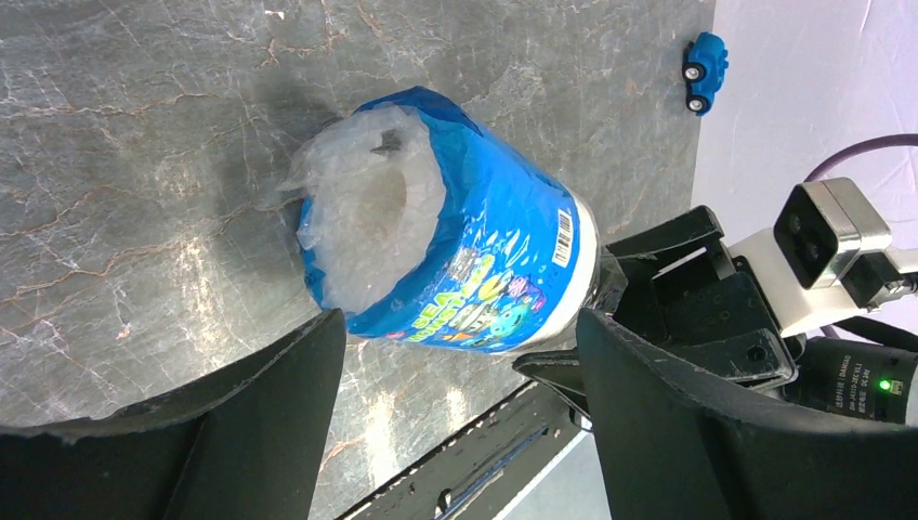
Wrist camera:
forward reach from the fingertips to the blue-wrapped paper towel roll (millimeters)	33
